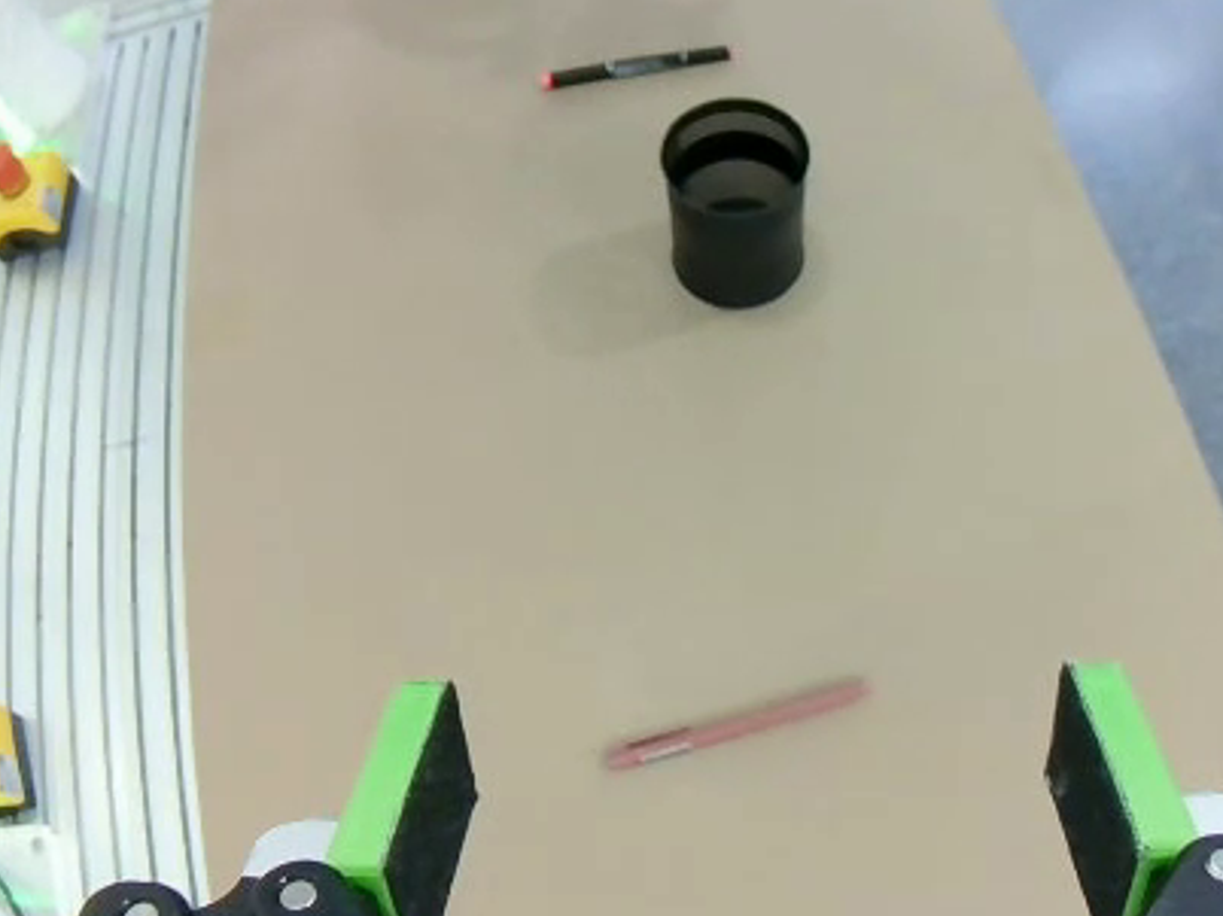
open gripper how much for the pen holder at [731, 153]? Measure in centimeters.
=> It measures about 7.1 centimeters.
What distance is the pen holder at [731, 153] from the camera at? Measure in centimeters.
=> Approximately 62.9 centimeters.
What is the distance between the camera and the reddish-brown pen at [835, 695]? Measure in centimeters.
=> It's about 55.7 centimeters away.
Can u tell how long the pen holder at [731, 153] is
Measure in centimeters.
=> It measures roughly 12.2 centimeters.
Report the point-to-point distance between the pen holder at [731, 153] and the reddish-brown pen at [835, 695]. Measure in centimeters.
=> It comes to 30.7 centimeters.
